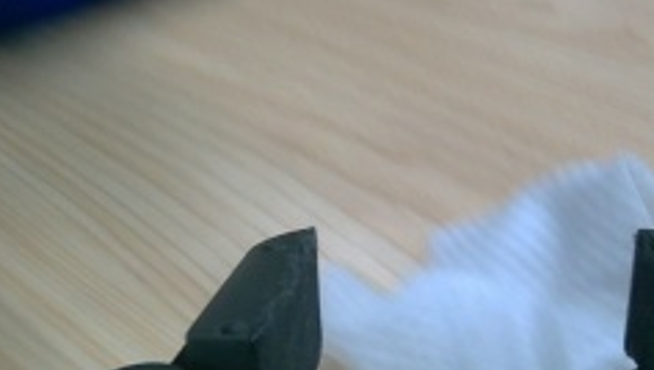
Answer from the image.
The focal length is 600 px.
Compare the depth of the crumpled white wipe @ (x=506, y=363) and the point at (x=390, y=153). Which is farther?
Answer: The point at (x=390, y=153) is the more distant one.
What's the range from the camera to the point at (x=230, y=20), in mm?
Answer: Its depth is about 266 millimetres.
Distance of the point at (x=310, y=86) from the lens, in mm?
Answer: Estimated at 230 millimetres.
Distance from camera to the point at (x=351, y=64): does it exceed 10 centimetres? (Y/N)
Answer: Y
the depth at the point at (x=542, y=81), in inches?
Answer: Somewhere near 8.2 inches.
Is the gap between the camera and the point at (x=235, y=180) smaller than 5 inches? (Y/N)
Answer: N
